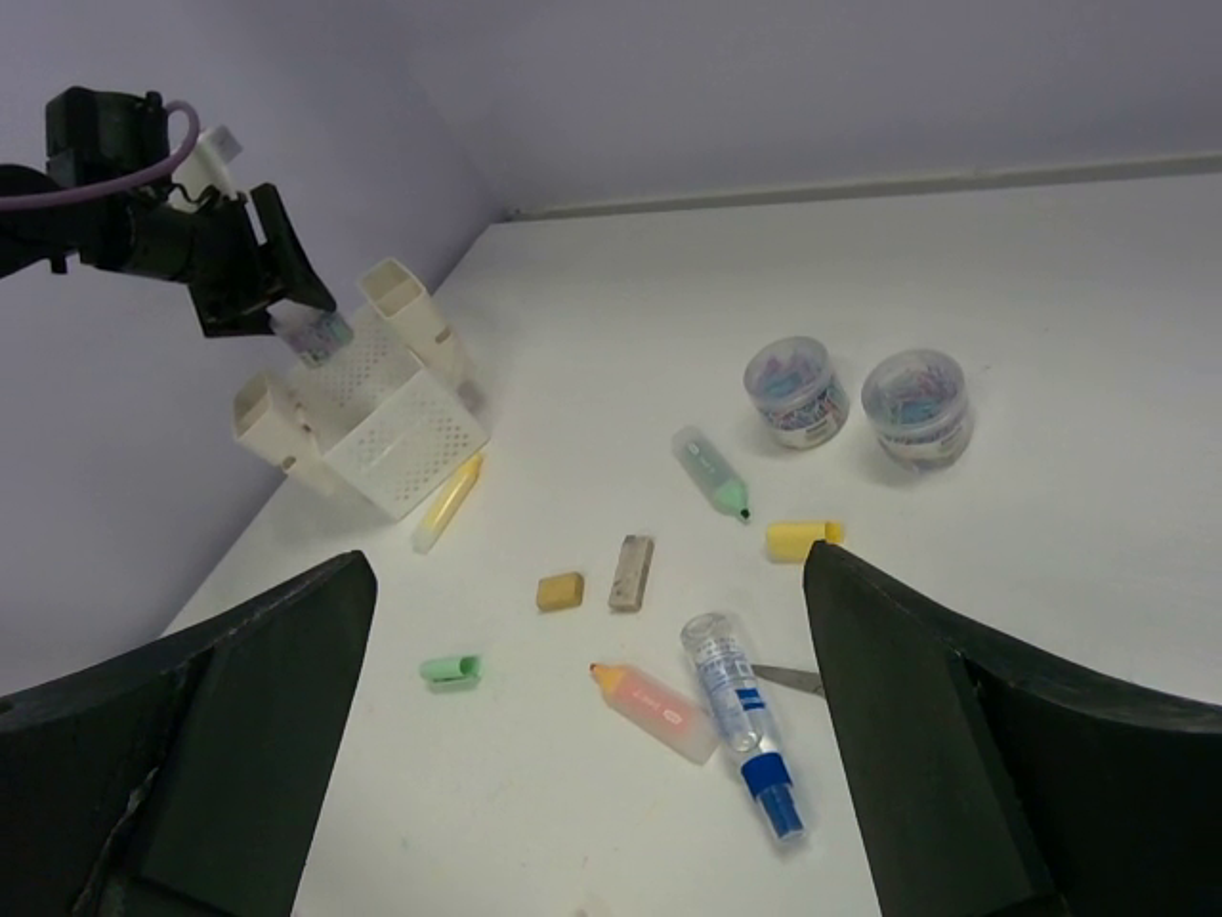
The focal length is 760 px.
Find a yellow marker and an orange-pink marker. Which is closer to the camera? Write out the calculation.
Yellow marker: at (455, 488), depth ≈ 67.4 cm
Orange-pink marker: at (634, 696), depth ≈ 46.0 cm
Comparison: 46.0 < 67.4
Closer to the camera: orange-pink marker
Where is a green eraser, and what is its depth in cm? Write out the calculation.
Location: (447, 669)
Edge pixels: (421, 673), (480, 667)
Size in the image = √((480 − 421)² + (673 − 667)²) = 59 px
Actual size ≈ 4.4 cm
Depth = focal length × actual size / size in the image = 760 × 4.4 / 59 = 56.7 cm
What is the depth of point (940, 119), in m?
0.613
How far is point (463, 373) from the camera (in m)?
0.707
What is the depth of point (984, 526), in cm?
42.6
